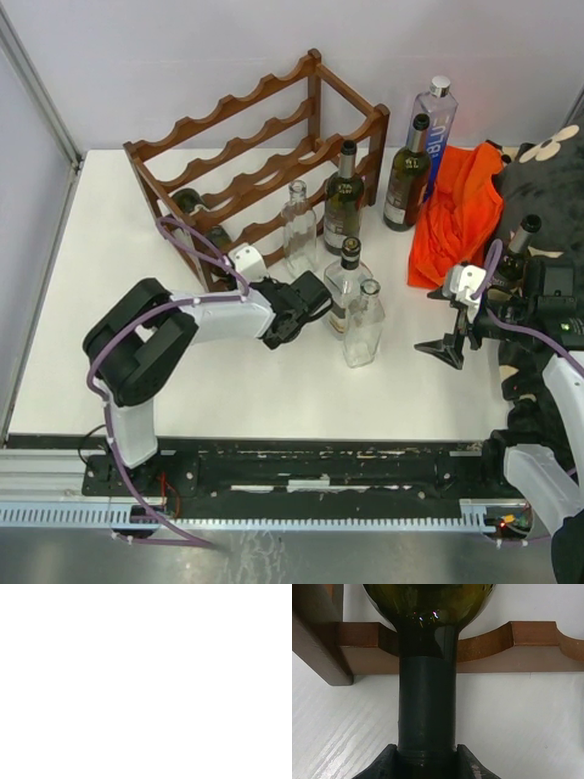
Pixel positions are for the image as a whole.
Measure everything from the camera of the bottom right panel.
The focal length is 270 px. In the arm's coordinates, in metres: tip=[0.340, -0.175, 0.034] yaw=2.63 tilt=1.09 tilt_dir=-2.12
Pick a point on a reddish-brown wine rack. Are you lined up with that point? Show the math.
Reddish-brown wine rack: at (545, 641)
Going straight down, the gripper lands at: (427, 752)
Error right in the picture: about 0.062 m
Error up in the picture: about 0.057 m
Picture right, in the arm's axes = (cos(yaw), sin(yaw)) = (cos(2.63), sin(2.63)) = (-0.872, 0.490)
Picture up, in the arm's axes = (-sin(yaw), cos(yaw)) = (-0.490, -0.872)
Move = error right * picture right + error up * picture up = 0.062 * (-0.872, 0.490) + 0.057 * (-0.490, -0.872) = (-0.082, -0.019) m
Goal = tip + move = (0.340, -0.175) + (-0.082, -0.019) = (0.258, -0.194) m
Length of the move = sqrt((-0.082)^2 + (-0.019)^2) = 0.084 m
Lined up (within 0.02 m)? 0.084 >= 0.02, so no
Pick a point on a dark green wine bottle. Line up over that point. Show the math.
Dark green wine bottle: at (427, 603)
Going straight down, the gripper lands at: (427, 752)
Error right in the picture: about -0.003 m
Error up in the picture: about 0.062 m
Picture right, in the arm's axes = (cos(yaw), sin(yaw)) = (cos(2.63), sin(2.63)) = (-0.872, 0.490)
Picture up, in the arm's axes = (-sin(yaw), cos(yaw)) = (-0.490, -0.872)
Move = error right * picture right + error up * picture up = -0.003 * (-0.872, 0.490) + 0.062 * (-0.490, -0.872) = (-0.028, -0.056) m
Goal = tip + move = (0.340, -0.175) + (-0.028, -0.056) = (0.312, -0.231) m
Length of the move = sqrt((-0.028)^2 + (-0.056)^2) = 0.063 m
Already lined up (within 0.02 m)? 0.063 >= 0.02, so no
